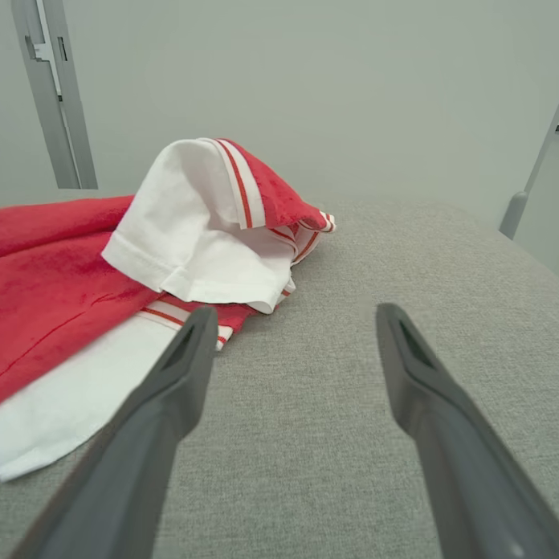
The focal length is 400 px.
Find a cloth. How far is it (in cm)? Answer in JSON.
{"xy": [215, 232], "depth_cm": 27.2}
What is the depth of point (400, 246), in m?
0.379
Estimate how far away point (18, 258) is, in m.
0.247
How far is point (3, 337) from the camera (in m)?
0.222
